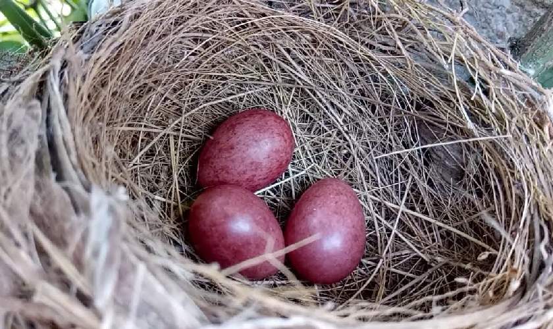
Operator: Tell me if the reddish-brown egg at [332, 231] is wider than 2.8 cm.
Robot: Nope
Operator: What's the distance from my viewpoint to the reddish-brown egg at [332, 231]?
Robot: About 16 cm.
